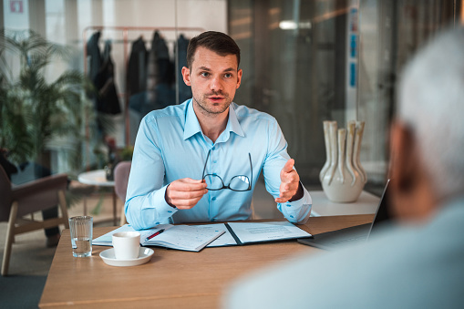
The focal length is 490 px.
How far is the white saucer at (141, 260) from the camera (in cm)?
143.5
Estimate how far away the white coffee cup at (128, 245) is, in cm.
143.3
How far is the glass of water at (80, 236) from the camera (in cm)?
154.0
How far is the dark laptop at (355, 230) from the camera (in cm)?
168.2
